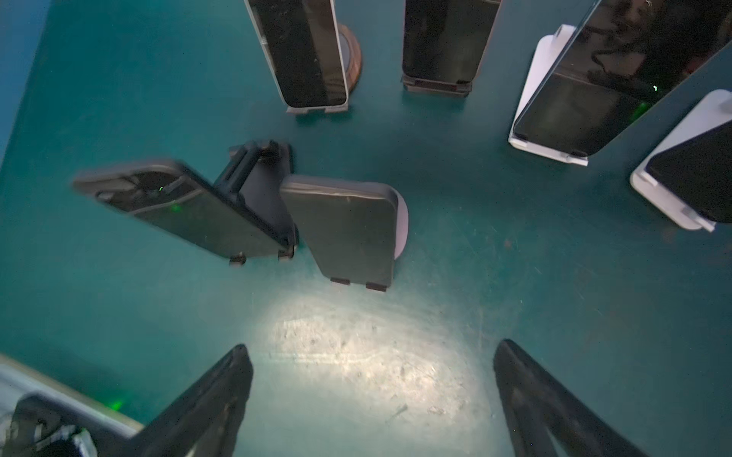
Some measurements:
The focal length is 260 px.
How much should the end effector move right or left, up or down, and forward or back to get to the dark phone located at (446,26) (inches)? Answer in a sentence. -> The TCP reaches the dark phone located at (446,26) after a tool-frame translation of 2 inches right, 5 inches up and 7 inches forward.
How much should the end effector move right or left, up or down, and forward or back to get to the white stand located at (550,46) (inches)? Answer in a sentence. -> The TCP reaches the white stand located at (550,46) after a tool-frame translation of 7 inches right, 5 inches up and 9 inches forward.
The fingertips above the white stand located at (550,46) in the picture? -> No.
